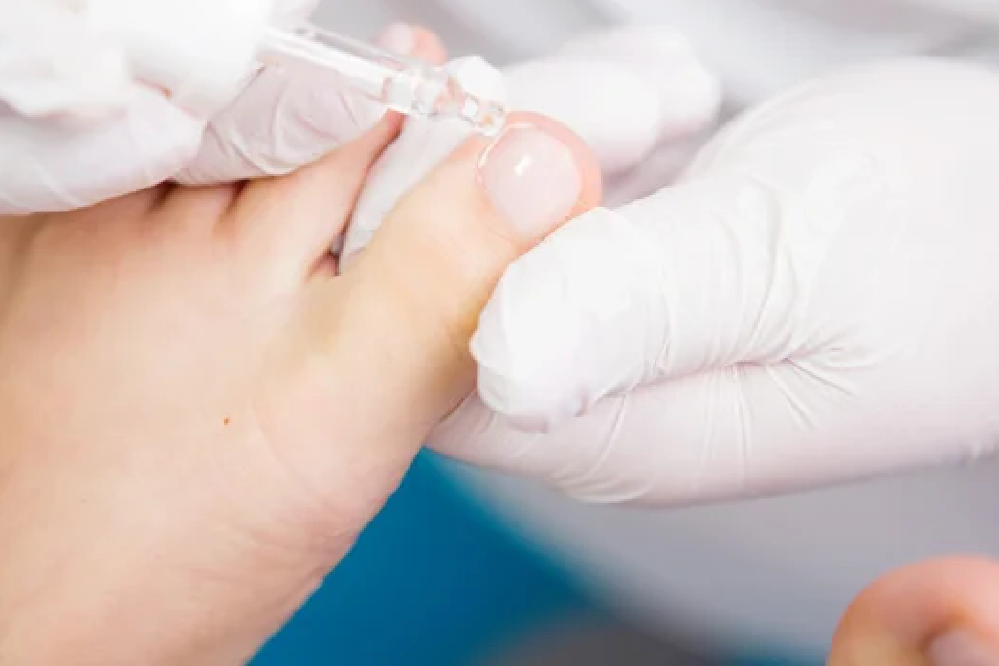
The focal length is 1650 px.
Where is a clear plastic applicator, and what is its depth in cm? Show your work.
Position in the image: (383, 75)
Edges: (265, 33), (504, 119)
Size in the image = √((504 − 265)² + (119 − 33)²) = 254 px
True size ≈ 4.0 cm
Depth = focal length × true size ÷ size in the image = 1650 × 4.0 ÷ 254 = 26.0 cm
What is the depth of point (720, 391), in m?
0.298
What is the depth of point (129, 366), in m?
0.307
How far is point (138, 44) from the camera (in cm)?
23.8
